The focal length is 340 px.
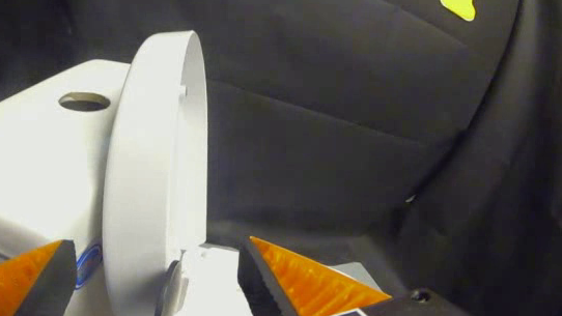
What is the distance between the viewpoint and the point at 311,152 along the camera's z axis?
3.278ft

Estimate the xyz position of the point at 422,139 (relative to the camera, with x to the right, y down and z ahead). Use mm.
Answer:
(484, -50, 1075)

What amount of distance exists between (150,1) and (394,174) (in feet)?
3.153

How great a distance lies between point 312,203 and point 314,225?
0.126m

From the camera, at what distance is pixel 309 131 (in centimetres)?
95.4

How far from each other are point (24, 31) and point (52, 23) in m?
0.092

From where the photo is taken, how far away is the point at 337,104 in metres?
0.926

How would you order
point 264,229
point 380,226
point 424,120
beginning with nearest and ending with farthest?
1. point 424,120
2. point 264,229
3. point 380,226

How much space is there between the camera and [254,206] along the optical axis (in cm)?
108.4

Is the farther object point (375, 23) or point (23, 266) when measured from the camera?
point (375, 23)

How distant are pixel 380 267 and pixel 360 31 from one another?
98.8 centimetres

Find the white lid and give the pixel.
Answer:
(153, 178)

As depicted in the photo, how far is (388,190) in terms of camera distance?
116.8cm

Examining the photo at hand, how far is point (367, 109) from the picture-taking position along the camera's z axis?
37.69 inches

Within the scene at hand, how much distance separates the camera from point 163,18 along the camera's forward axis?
70.6 cm

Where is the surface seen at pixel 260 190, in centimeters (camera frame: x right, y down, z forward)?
(-5.8, 11.3, 104.6)

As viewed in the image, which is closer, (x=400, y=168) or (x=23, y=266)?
(x=23, y=266)

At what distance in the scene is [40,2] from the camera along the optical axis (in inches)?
23.73
